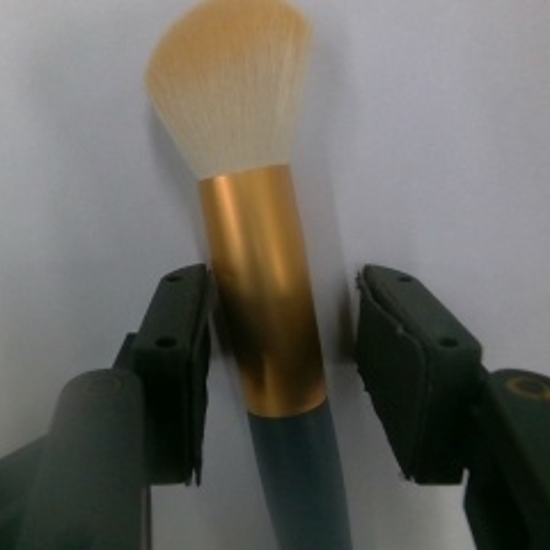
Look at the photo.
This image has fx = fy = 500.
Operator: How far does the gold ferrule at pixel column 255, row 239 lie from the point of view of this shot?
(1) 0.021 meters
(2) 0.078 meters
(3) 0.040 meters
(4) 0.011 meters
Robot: (2) 0.078 meters
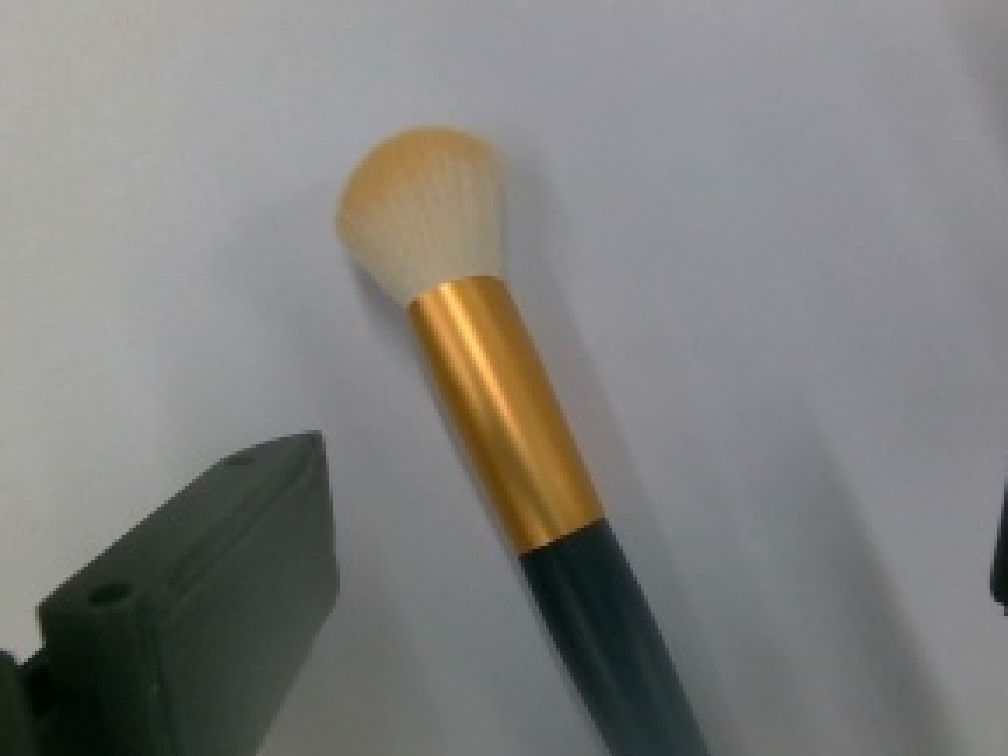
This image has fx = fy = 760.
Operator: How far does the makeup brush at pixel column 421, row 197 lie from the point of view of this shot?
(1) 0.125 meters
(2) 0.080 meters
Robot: (1) 0.125 meters
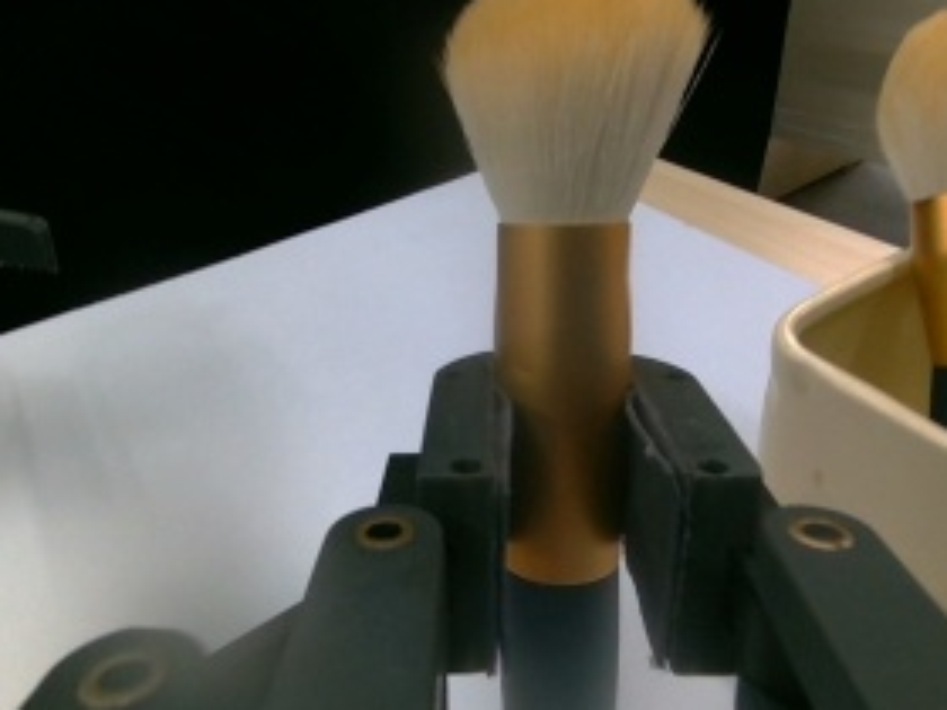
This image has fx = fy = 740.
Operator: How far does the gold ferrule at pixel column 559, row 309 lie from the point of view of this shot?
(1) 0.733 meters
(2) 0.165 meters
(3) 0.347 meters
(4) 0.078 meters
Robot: (4) 0.078 meters
